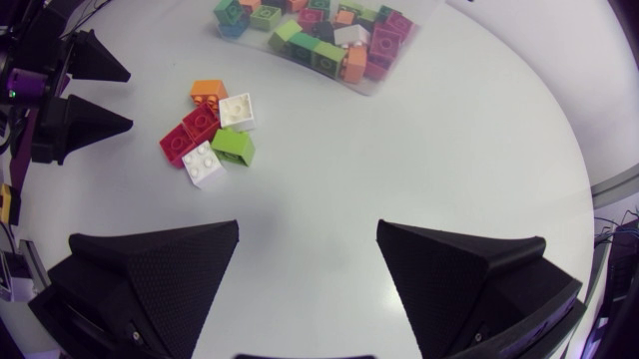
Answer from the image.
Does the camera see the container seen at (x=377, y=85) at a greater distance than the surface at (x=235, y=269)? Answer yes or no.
Yes
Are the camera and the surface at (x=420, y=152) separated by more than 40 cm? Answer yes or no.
No
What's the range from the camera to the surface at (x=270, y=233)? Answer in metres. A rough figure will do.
0.19 m
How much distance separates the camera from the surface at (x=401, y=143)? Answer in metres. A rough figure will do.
0.23 m
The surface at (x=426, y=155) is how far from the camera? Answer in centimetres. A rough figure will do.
23 cm
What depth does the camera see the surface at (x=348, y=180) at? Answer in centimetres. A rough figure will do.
21 cm
